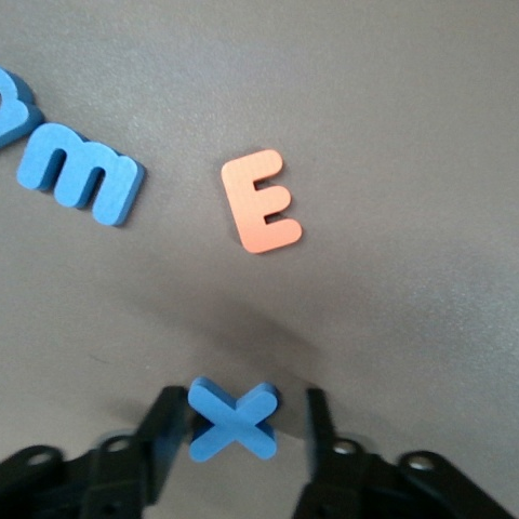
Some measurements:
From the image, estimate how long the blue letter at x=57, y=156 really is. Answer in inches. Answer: close to 1.5 inches
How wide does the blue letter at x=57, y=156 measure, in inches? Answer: Probably around 0.9 inches.
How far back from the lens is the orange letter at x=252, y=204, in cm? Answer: About 13.8 centimeters from the camera.
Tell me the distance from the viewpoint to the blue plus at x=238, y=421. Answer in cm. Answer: Depth: 14.8 centimeters.
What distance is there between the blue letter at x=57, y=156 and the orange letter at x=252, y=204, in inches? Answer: Approximately 2.6 inches.
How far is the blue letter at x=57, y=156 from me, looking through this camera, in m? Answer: 0.139 meters.
